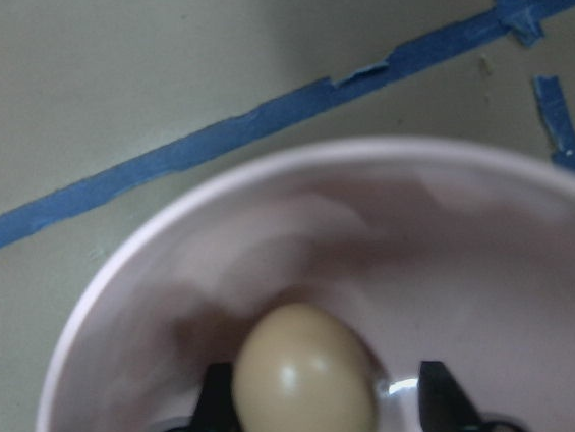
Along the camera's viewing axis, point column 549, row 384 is 15.8cm out.
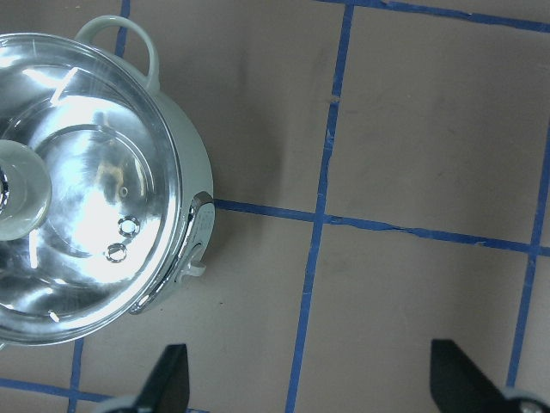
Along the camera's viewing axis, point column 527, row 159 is 42.7cm out.
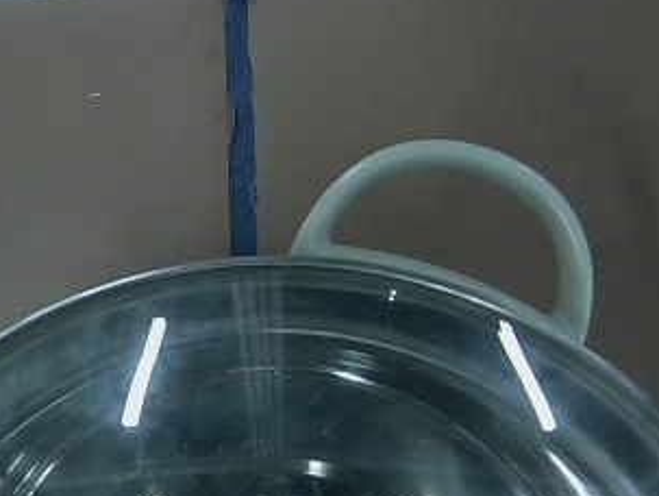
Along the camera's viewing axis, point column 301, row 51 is 37.3cm out.
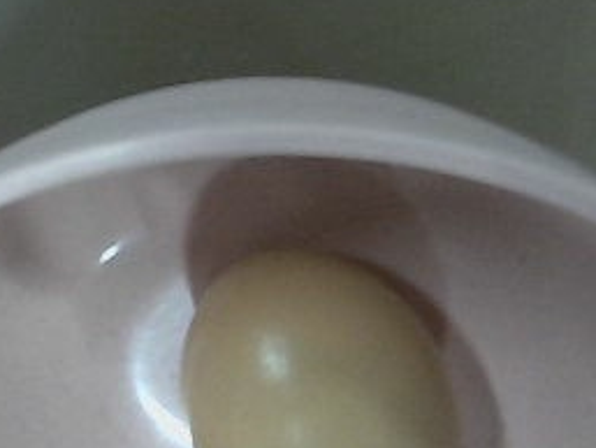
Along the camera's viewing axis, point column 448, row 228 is 18.3cm out.
